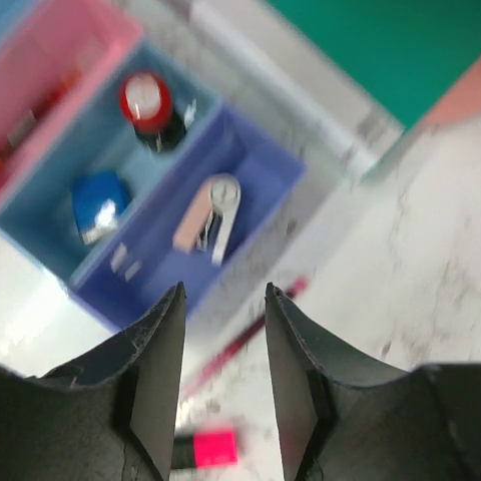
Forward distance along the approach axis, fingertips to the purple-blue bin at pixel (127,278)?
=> 109 mm.
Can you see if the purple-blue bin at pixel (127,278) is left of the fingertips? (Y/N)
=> Y.
